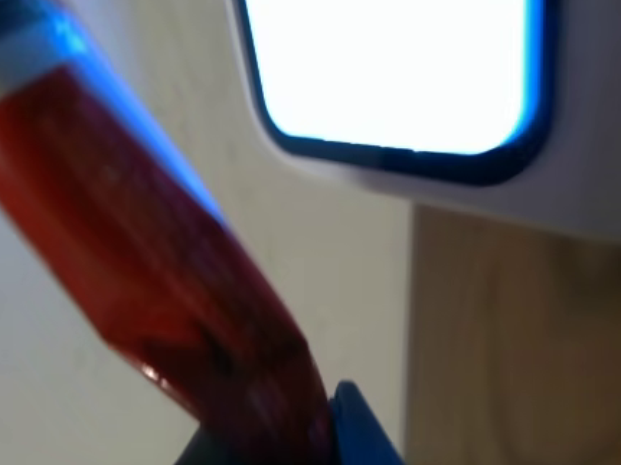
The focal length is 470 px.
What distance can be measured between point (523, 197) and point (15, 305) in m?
0.208

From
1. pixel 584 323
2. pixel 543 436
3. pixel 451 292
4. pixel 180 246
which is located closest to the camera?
pixel 180 246

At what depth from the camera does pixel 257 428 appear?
6.6 centimetres

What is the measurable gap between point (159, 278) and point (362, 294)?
0.732ft

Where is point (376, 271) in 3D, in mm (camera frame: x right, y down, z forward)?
(38, 23, 272)

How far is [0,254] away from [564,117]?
0.203m

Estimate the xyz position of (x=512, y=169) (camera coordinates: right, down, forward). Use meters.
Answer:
(0.034, -0.011, 0.080)

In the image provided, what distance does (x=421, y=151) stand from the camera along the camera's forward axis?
0.095 metres

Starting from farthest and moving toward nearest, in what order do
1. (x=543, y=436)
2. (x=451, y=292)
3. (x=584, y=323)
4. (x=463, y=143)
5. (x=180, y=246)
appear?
(x=451, y=292), (x=543, y=436), (x=584, y=323), (x=463, y=143), (x=180, y=246)

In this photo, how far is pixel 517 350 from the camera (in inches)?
7.92

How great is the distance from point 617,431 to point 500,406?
0.068 metres

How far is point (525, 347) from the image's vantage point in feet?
0.645

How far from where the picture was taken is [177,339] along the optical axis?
0.208ft

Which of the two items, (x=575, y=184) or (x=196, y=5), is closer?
(x=575, y=184)

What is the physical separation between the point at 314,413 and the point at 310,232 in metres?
0.169

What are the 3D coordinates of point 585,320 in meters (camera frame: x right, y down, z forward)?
(0.094, 0.030, 0.162)

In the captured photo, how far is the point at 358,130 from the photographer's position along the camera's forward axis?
10.7 cm

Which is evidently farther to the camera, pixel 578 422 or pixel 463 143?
pixel 578 422

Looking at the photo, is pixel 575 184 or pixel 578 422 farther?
pixel 578 422

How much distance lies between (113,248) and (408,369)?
11.45 inches

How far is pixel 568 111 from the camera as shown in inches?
2.71

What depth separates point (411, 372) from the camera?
0.319 meters

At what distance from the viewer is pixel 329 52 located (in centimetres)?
10.5
